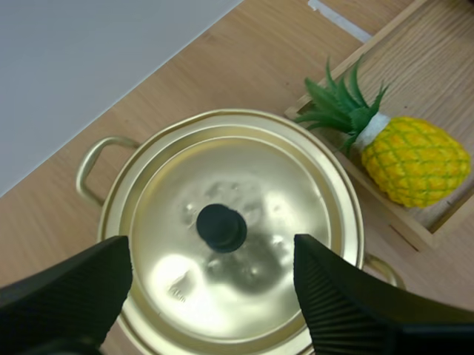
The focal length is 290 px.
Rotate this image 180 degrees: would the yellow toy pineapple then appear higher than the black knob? No.
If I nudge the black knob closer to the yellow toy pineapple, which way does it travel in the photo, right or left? Right.
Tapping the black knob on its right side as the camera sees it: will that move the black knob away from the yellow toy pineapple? Yes.
